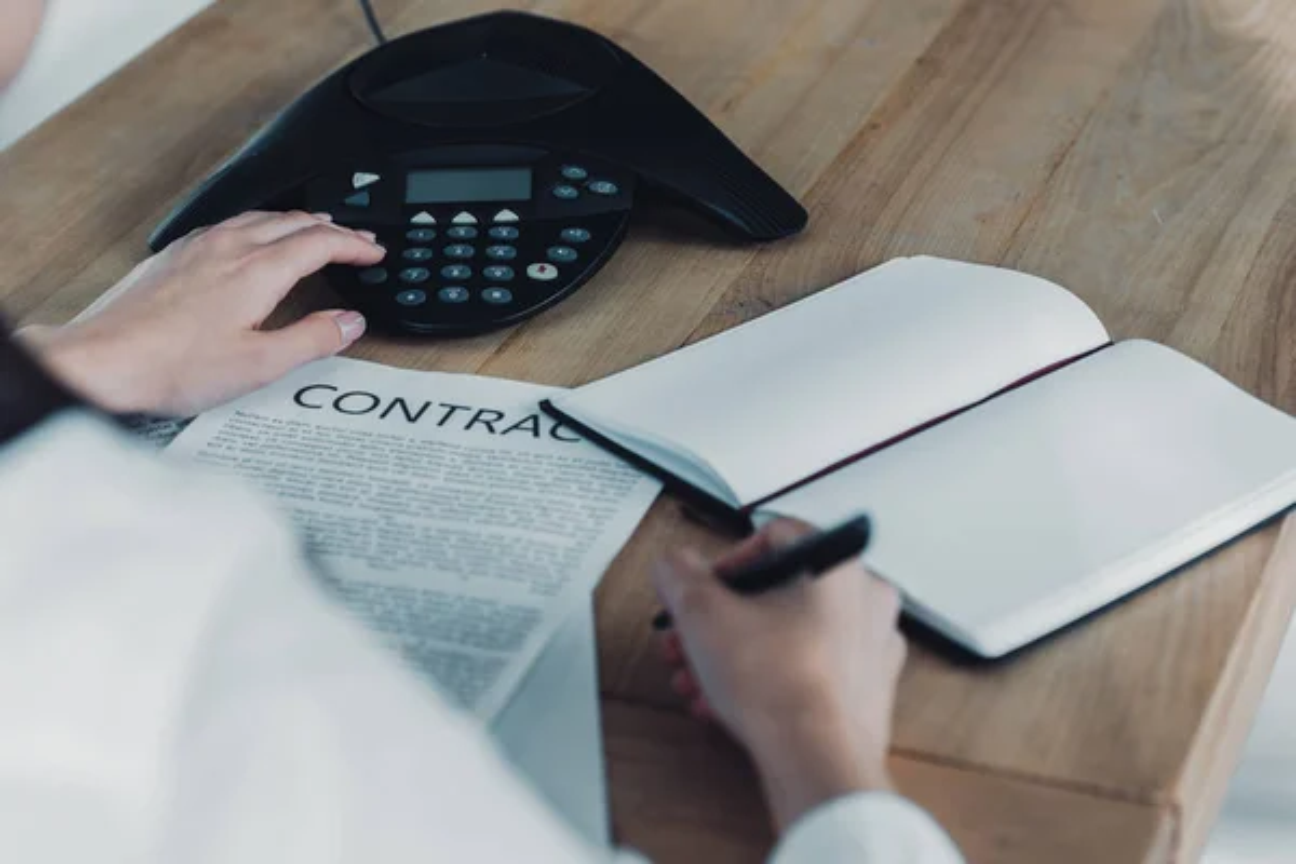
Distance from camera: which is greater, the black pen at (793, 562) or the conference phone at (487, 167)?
the conference phone

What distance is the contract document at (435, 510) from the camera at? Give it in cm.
approx. 117.8 centimetres

